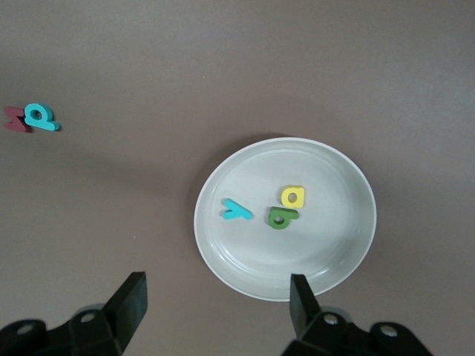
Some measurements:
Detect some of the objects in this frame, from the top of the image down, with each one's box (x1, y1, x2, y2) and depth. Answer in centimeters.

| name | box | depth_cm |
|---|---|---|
| red letter | [4, 107, 31, 132] | 29.8 |
| white plate | [194, 138, 376, 301] | 33.6 |

